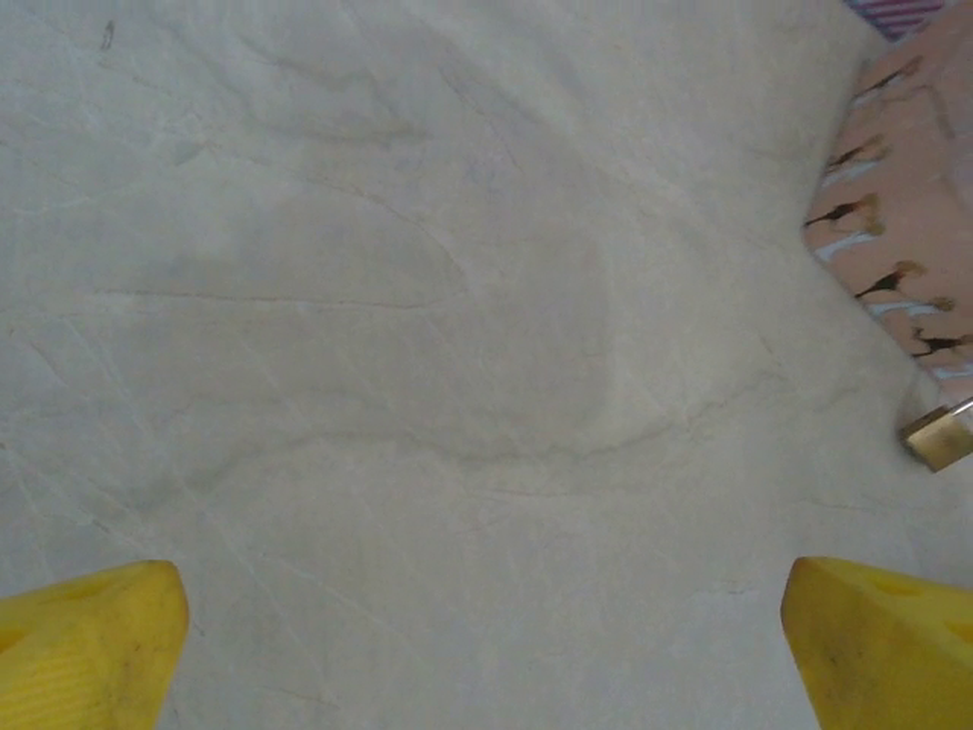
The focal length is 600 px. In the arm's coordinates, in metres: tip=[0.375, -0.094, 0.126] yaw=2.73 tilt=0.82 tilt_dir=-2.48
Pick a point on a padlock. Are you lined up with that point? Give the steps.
Padlock: pixel (943, 434)
Where the gripper would land, going straight down: (323, 555)
Error right in the image ≈ 0.316 m
Error up in the image ≈ 0.052 m
Image right, in the arm's axes = (cos(yaw), sin(yaw)) = (cos(2.73), sin(2.73)) = (-0.916, 0.400)
Image up, in the arm's axes = (-sin(yaw), cos(yaw)) = (-0.400, -0.916)
Move = error right · image right + error up · image up = 0.316 · (-0.916, 0.400) + 0.052 · (-0.400, -0.916) = (-0.310, 0.079) m
New position = tip + move = (0.375, -0.094) + (-0.310, 0.079) = (0.065, -0.015) m
Length of the move = √((-0.310)² + 0.079²) = 0.320 m
Lined up (within 0.02 m)? 0.320 ≥ 0.02, so no
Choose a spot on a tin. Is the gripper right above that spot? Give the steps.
Tin: pixel (905, 183)
Where the gripper would land, going straight down: (323, 555)
Error right in the image ≈ 0.243 m
Error up in the image ≈ 0.159 m
Image right, in the arm's axes = (cos(yaw), sin(yaw)) = (cos(2.73), sin(2.73)) = (-0.916, 0.400)
Image up, in the arm's axes = (-sin(yaw), cos(yaw)) = (-0.400, -0.916)
Move = error right · image right + error up · image up = 0.243 · (-0.916, 0.400) + 0.159 · (-0.400, -0.916) = (-0.286, -0.048) m
New position = tip + move = (0.375, -0.094) + (-0.286, -0.048) = (0.089, -0.142) m
Length of the move = √((-0.286)² + (-0.048)²) = 0.290 m
Lined up (within 0.02 m)? 0.290 ≥ 0.02, so no
